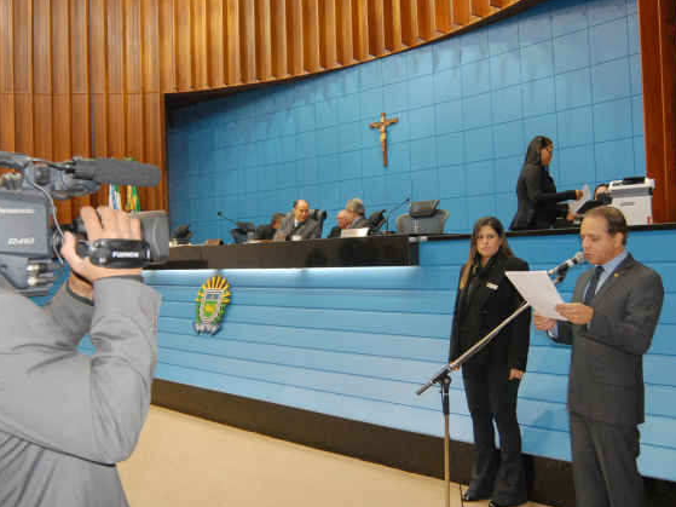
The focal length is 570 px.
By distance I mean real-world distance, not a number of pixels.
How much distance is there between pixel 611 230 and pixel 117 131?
7480 millimetres

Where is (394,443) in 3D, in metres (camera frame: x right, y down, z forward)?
(0.31, 1.03, 3.12)

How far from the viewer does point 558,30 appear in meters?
5.54

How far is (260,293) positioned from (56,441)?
345cm

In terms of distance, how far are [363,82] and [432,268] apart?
14.7 ft

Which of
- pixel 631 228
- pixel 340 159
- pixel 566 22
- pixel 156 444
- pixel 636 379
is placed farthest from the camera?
pixel 340 159

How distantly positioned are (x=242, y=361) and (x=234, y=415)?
385 mm

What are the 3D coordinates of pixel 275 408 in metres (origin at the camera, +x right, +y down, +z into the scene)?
(-0.41, 1.02, 3.76)

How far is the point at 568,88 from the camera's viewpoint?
549 cm

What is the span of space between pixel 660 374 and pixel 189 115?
797cm

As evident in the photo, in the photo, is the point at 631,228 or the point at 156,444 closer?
the point at 631,228

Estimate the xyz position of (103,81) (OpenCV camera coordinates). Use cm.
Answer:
(-330, -242, 799)

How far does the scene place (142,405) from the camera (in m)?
0.72

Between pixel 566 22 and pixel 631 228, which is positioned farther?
pixel 566 22

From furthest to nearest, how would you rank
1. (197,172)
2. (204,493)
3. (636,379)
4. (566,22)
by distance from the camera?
(197,172) > (566,22) > (204,493) > (636,379)

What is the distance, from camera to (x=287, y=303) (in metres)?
3.91

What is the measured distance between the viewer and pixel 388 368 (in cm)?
329

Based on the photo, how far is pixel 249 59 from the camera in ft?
25.4

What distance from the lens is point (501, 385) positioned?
2583 mm

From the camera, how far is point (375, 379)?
3.34 meters

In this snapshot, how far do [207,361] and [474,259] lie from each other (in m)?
2.47

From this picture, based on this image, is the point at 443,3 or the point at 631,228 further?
the point at 443,3

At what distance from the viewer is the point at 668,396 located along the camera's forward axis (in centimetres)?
238
